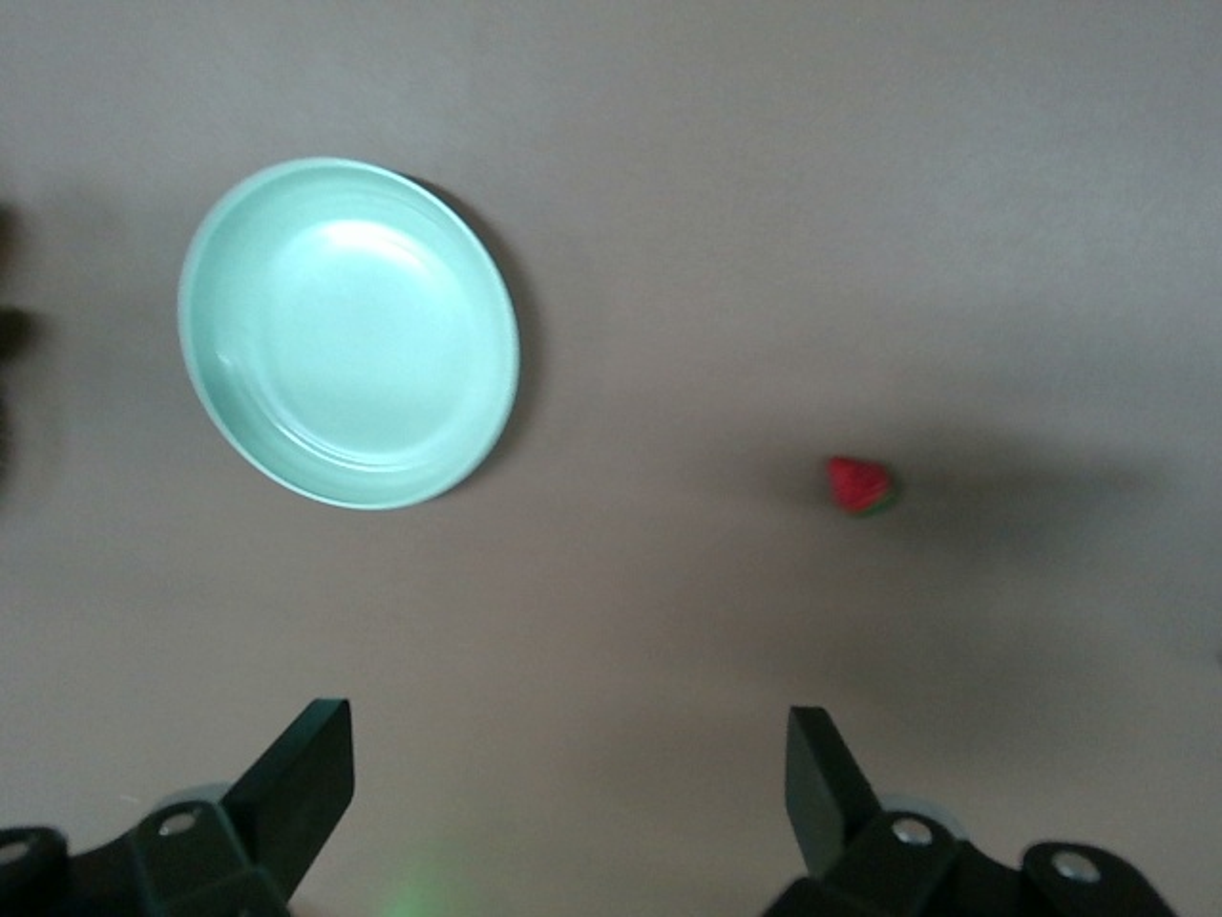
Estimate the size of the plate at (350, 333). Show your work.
True span ≈ 20.0 cm
Opposite edges: (218, 203), (477, 463)
Span in the image = sqrt((477 - 218)^2 + (463 - 203)^2) = 367 px
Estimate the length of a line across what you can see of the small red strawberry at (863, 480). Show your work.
True span ≈ 3.2 cm
Opposite edges: (863, 461), (863, 514)
Span in the image = 514 - 461 = 53 px
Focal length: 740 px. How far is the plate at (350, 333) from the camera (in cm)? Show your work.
Depth = focal length * true span / span in the image = 740 * 20.0 / 367 = 40.3 cm
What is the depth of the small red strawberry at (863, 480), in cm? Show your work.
Depth = focal length * true span / span in the image = 740 * 3.2 / 53 = 44.7 cm
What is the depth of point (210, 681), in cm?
53.7
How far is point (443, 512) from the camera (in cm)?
47.4
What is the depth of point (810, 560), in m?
0.459
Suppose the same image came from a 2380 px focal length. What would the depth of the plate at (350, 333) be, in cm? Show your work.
Depth = focal length * true span / span in the image = 2380 * 20.0 / 367 = 129.7 cm
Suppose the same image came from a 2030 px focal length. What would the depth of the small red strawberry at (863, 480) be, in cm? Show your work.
Depth = focal length * true span / span in the image = 2030 * 3.2 / 53 = 122.6 cm
